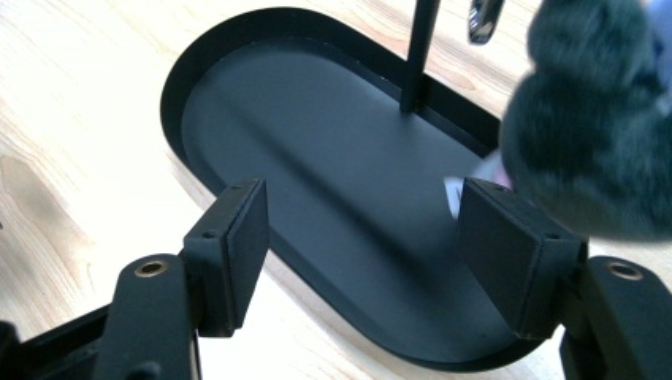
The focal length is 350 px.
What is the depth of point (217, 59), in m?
0.282
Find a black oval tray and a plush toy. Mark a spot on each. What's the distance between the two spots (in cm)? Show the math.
Black oval tray: at (281, 114), depth ≈ 26.1 cm
Plush toy: at (584, 151), depth ≈ 10.6 cm
Offset in the image plane ≈ 12.6 cm
Depth offset = 26.1 − 10.6 = 15.5 cm
Total distance = √(offset in the image plane² + depth offset²) = √(12.6² + 15.5²) = 20.0 cm
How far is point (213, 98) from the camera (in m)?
0.271
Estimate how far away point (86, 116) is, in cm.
27.7
